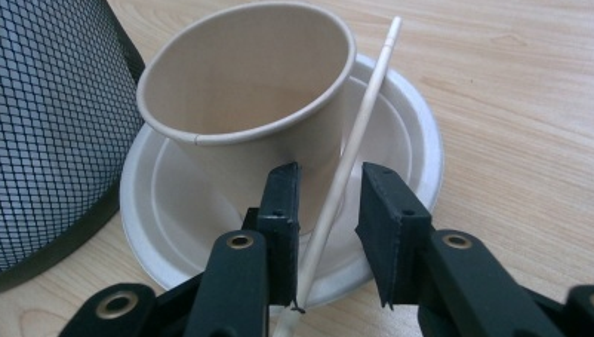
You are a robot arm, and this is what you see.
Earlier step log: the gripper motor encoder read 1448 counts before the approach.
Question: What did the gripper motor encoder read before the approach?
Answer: 1448 counts

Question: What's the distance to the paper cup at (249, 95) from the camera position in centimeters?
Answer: roughly 15.3 centimetres

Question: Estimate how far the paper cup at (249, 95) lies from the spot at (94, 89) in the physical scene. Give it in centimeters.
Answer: roughly 8.1 centimetres

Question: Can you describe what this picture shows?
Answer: A black two-jawed gripper reaches toward a thin pale stick leaning across a round white dish with a paper cup on it, beside a black mesh container on a light wood-grain surface.

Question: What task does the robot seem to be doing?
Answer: It seems to be picking up or placing a thin pale stick.

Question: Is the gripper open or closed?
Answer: Open

